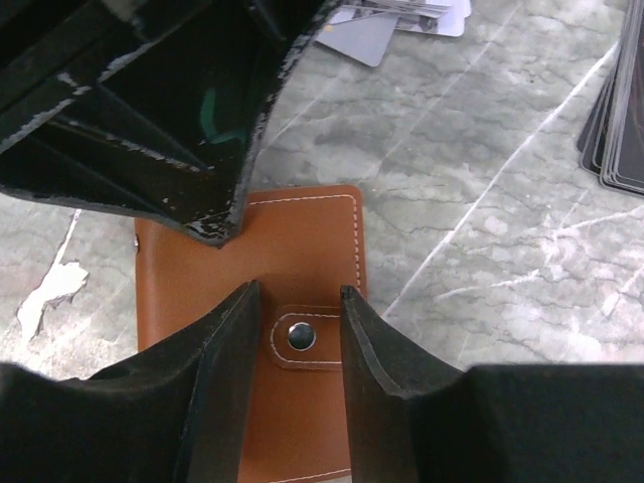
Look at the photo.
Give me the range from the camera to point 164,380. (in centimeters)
6.7 cm
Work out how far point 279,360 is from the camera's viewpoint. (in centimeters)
14.9 cm
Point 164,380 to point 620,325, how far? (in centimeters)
19.4 cm
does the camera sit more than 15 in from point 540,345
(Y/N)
N
